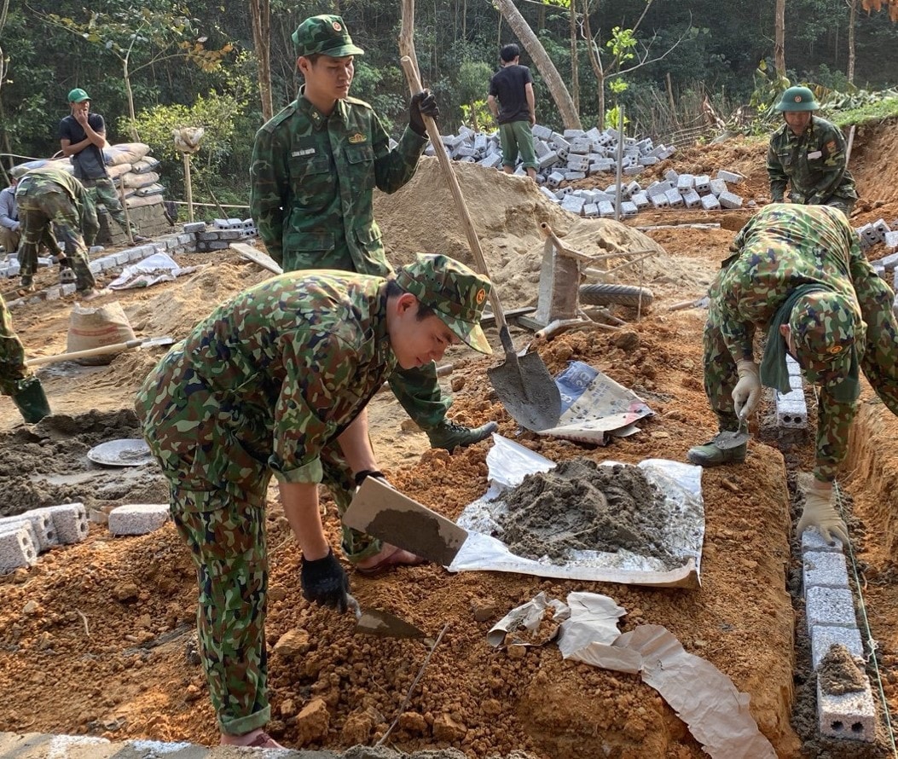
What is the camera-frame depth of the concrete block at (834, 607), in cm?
318.8
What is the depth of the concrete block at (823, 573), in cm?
341.6
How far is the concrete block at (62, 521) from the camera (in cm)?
415.6
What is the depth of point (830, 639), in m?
3.008
